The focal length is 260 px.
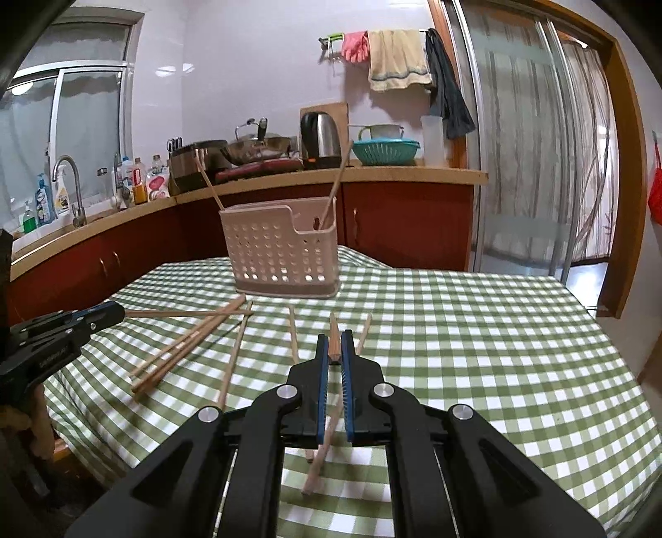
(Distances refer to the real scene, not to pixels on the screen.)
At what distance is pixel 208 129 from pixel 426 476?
5.993 ft

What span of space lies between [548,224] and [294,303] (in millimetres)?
1621

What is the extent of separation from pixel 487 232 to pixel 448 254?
2.931 ft

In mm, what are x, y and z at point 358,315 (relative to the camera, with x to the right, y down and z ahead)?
(35, 50, 346)

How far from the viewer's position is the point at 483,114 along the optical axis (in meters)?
0.927

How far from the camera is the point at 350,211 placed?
72.4cm

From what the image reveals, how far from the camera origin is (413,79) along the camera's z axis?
815 millimetres

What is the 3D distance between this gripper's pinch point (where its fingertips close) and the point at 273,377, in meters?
0.150

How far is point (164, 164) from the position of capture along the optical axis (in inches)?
42.92

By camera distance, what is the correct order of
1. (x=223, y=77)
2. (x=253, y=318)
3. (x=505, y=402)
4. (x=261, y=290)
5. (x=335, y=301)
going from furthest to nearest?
(x=223, y=77) > (x=261, y=290) > (x=335, y=301) > (x=253, y=318) > (x=505, y=402)

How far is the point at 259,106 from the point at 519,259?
1835 mm

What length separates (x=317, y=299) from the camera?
0.394 metres

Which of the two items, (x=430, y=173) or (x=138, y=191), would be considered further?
(x=138, y=191)

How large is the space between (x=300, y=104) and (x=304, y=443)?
1.442 m

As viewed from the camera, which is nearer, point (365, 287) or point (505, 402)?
point (505, 402)

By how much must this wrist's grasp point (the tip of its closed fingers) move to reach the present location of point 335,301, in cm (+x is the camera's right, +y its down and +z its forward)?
(0.2, -0.2, 25.5)

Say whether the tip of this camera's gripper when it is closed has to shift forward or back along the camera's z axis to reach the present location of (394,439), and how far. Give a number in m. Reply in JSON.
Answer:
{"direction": "back", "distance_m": 0.074}

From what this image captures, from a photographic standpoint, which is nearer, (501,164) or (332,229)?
(332,229)

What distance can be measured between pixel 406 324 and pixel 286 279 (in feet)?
0.640

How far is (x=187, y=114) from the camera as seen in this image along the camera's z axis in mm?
1290

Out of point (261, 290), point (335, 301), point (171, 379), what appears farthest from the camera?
point (261, 290)

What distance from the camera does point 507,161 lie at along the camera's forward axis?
110.3cm

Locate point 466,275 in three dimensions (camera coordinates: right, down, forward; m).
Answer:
(0.247, -0.007, 0.424)

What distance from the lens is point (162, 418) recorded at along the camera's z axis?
0.185 metres

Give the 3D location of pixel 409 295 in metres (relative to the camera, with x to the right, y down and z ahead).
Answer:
(0.119, 0.025, 0.382)

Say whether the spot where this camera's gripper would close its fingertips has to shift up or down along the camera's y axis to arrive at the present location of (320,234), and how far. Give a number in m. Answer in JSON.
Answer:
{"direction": "up", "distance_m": 0.098}

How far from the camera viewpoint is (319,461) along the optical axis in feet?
0.507
